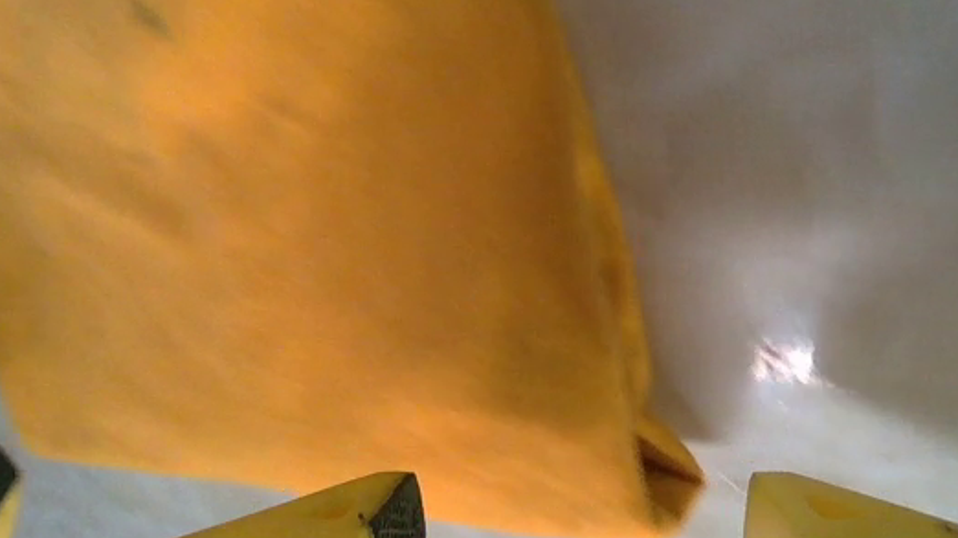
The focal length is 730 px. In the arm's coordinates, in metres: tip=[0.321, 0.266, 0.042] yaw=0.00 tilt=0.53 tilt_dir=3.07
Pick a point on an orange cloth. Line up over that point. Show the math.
Orange cloth: pixel (307, 237)
Going straight down, the gripper lands at: (673, 389)
Gap right in the picture: about -0.074 m
Gap up in the picture: about 0.013 m
Picture right, in the arm's axes = (cos(yaw), sin(yaw)) = (cos(0.00), sin(0.00)) = (1.000, 0.000)
Picture up, in the arm's axes = (-sin(yaw), cos(yaw)) = (0.000, 1.000)
Move = gap right * picture right + gap up * picture up = -0.074 * (1.000, 0.000) + 0.013 * (0.000, 1.000) = (-0.074, 0.013) m
Target = tip + move = (0.321, 0.266) + (-0.074, 0.013) = (0.247, 0.279) m
Distance to move = sqrt((-0.074)^2 + 0.013^2) = 0.075 m
Lined up to begin with (within 0.02 m)? 0.075 >= 0.02, so no
